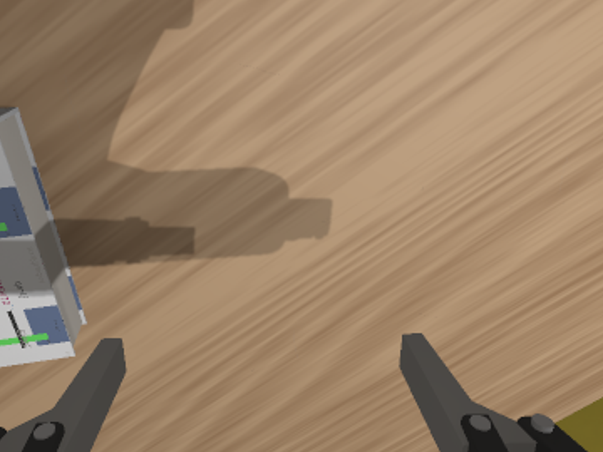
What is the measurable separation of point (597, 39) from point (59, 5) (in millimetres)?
256

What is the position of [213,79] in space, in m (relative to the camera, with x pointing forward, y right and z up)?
(0.195, -0.041, 0.068)

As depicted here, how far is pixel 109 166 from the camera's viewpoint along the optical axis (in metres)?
0.202

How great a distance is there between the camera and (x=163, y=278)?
237 millimetres

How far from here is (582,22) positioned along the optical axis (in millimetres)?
222

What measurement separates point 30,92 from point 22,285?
0.290 ft

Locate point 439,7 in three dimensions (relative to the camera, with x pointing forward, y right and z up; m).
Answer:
(0.203, 0.064, 0.102)

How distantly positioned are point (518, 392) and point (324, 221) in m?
0.229

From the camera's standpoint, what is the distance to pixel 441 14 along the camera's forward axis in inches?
8.07

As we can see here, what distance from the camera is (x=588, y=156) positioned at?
0.261 meters

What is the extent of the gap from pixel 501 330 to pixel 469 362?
0.032m

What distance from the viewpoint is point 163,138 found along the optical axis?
20.2cm

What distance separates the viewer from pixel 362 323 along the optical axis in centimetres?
28.4

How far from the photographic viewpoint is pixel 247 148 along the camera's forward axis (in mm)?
214

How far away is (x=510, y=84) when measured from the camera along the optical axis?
22.9 centimetres

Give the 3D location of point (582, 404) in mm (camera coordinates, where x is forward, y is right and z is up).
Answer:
(373, 227, -145)
